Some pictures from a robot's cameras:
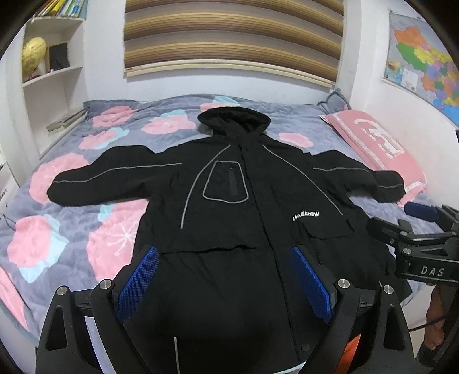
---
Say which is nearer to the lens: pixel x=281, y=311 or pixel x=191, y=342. pixel x=191, y=342
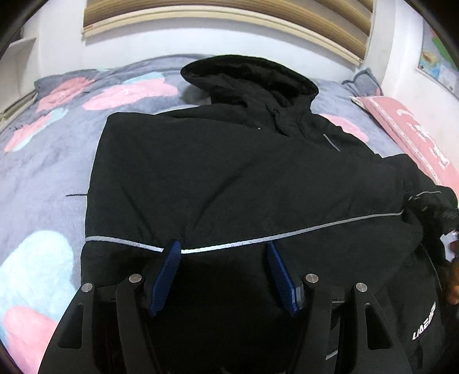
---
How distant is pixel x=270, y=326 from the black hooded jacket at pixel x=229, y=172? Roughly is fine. 4in
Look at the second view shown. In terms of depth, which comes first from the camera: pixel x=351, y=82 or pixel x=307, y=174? pixel x=307, y=174
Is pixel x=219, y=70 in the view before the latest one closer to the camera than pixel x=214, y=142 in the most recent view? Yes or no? no
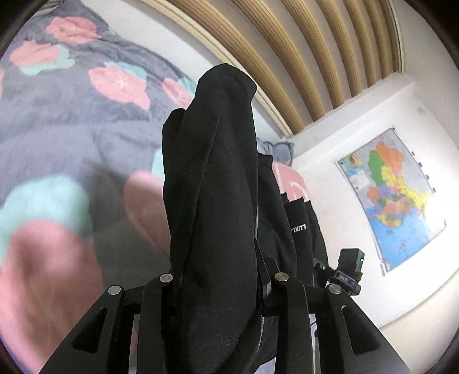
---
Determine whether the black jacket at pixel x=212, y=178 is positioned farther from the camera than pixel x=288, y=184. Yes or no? no
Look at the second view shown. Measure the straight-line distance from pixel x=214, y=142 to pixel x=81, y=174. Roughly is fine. 6in
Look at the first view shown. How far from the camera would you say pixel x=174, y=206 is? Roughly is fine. 14in
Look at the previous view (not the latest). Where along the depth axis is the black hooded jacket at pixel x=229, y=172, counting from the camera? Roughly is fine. 6in
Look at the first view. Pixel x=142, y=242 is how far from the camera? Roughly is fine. 11in
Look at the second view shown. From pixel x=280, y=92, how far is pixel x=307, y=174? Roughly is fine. 11in
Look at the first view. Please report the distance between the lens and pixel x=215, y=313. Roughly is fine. 8in
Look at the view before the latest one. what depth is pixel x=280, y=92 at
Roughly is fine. 13in
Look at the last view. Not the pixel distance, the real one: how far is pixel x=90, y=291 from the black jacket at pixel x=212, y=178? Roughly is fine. 7in
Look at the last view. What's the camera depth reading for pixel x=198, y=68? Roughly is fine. 26in
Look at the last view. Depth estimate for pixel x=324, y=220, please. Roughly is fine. 43in
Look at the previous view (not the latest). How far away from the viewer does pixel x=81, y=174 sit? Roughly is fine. 6in
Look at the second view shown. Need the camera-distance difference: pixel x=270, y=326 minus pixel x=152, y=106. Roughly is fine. -7in
